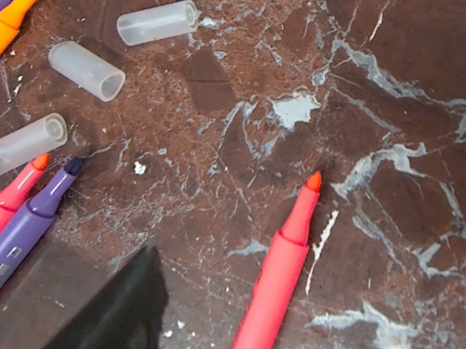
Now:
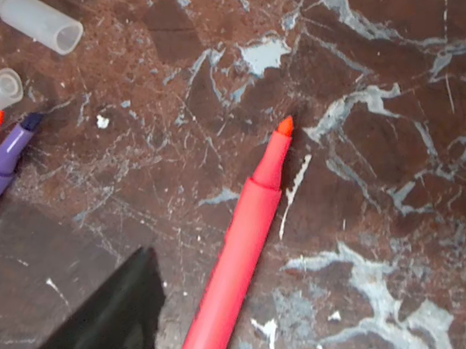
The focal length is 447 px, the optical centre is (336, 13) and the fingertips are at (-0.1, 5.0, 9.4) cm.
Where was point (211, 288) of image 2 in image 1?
[238, 341]
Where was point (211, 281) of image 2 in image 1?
[238, 333]
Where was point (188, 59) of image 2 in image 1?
[222, 110]
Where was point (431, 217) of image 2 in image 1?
[456, 281]
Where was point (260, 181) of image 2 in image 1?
[288, 235]
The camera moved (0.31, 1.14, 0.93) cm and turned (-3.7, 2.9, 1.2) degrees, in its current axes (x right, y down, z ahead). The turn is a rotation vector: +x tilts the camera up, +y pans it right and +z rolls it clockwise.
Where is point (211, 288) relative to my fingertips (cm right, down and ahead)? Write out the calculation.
Same point in image 1: (238, 341)
Lens distortion: small, but non-square pixels can throw off triangulation
Depth by eye ≈ 16.9 cm
Right of the camera ≈ -4.7 cm
Down from the camera ≈ 9.8 cm
From the fingertips = (right, down, depth) - fingertips = (-4.7, 9.8, 16.9) - (-0.1, 5.0, 9.4) = (-4.6, 4.8, 7.5) cm
Between the fingers? no
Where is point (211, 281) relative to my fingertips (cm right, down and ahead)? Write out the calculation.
Same point in image 1: (238, 333)
Lens distortion: small, but non-square pixels can throw off triangulation
Depth by eye ≈ 17.1 cm
Right of the camera ≈ -4.8 cm
Down from the camera ≈ 9.6 cm
From the fingertips = (right, down, depth) - fingertips = (-4.8, 9.6, 17.1) - (-0.1, 5.0, 9.4) = (-4.7, 4.6, 7.7) cm
Between the fingers? no
